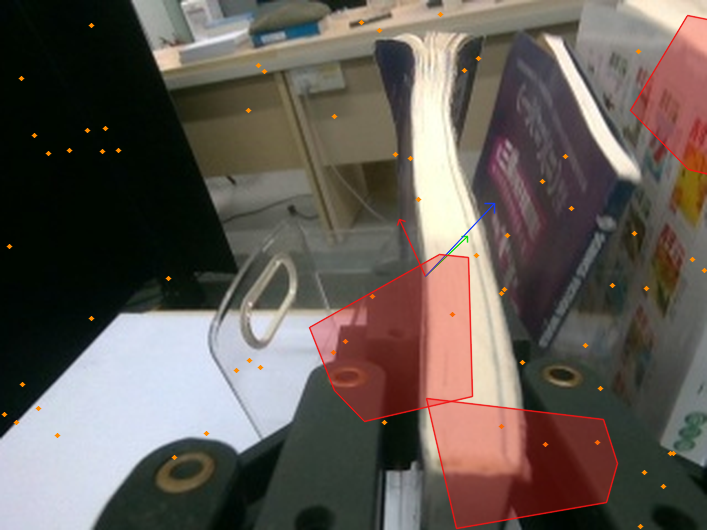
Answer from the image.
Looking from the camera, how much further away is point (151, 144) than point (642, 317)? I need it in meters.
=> 1.19 m.
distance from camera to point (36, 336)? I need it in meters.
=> 1.37 m.
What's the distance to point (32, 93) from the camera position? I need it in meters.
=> 1.30 m.
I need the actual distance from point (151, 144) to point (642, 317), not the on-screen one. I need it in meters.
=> 1.41 m.
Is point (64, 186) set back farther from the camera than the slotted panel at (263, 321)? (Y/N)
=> Y.
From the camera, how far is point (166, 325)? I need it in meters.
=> 0.56 m.
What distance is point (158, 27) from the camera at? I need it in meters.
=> 4.35 m.
